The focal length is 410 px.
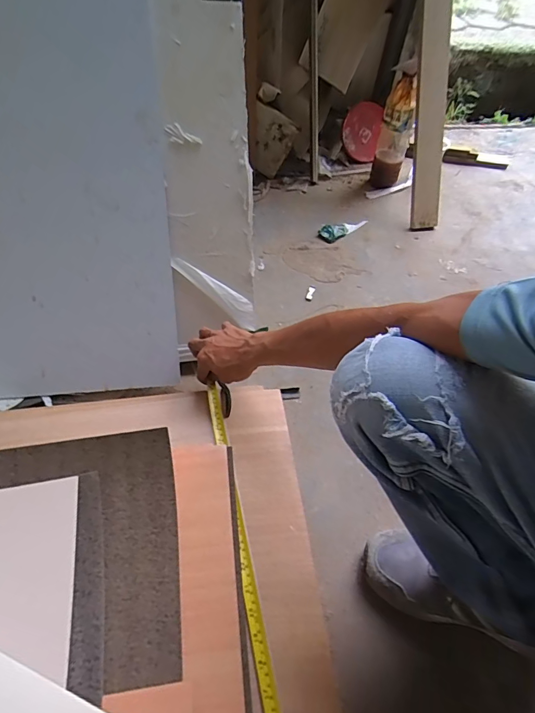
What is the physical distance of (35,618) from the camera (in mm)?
490

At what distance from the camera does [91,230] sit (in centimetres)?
67.5

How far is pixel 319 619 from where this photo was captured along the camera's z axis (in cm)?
53.0

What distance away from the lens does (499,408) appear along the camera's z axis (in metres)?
0.349

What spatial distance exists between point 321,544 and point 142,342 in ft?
1.477

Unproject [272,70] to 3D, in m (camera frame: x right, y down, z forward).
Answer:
(0.012, -0.765, 1.066)

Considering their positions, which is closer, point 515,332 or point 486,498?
point 515,332

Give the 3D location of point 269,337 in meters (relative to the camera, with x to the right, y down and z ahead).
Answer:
(0.002, -0.027, 0.573)

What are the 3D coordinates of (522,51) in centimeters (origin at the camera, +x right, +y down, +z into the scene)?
(95.0, -114.1, 151.0)

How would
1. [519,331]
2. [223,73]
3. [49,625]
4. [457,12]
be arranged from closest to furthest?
[519,331]
[49,625]
[223,73]
[457,12]

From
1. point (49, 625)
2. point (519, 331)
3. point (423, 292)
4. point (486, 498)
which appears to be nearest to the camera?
point (519, 331)

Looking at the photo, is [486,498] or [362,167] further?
[362,167]

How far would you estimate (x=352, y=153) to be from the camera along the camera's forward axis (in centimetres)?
131.3

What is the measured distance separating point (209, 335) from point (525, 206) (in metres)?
1.053

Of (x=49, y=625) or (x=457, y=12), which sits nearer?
(x=49, y=625)

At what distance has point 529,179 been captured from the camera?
1.270 m

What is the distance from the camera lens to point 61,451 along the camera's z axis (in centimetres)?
56.4

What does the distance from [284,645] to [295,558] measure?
0.095m

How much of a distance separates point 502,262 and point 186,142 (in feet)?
2.749

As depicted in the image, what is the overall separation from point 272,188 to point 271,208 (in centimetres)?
9.4

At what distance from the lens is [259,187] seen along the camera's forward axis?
118.5 cm

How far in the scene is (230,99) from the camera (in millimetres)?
669

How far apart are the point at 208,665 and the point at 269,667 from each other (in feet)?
0.226
